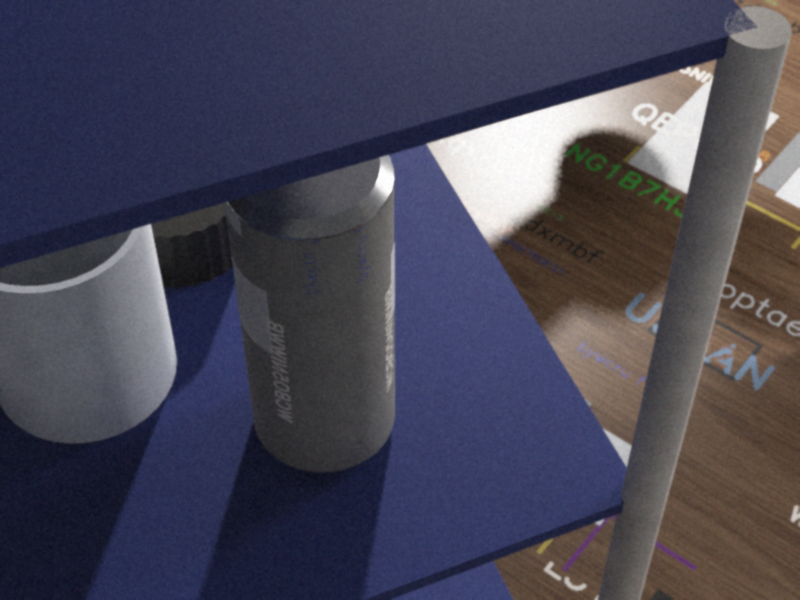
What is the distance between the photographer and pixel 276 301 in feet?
1.464

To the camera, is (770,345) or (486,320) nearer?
(486,320)

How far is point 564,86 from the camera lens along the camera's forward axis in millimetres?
339

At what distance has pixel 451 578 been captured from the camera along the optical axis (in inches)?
28.93

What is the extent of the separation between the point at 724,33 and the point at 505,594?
437mm

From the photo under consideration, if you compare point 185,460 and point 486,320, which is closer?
point 185,460

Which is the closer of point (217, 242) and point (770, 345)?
point (217, 242)

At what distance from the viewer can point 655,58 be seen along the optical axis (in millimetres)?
345

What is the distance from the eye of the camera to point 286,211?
0.422 meters

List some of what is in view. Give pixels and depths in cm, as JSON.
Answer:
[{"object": "can", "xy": [319, 314], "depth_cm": 44.8}]

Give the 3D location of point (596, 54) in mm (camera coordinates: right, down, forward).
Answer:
(48, -60, 345)

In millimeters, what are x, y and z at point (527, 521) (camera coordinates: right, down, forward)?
(46, 79, 509)

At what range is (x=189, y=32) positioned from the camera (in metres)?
0.350

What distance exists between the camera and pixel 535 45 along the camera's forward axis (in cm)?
34.7

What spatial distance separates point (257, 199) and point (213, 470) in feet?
0.449

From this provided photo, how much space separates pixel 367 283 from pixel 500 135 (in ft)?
1.734

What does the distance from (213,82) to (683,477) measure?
1.674ft

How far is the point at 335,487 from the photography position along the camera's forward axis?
0.518 metres
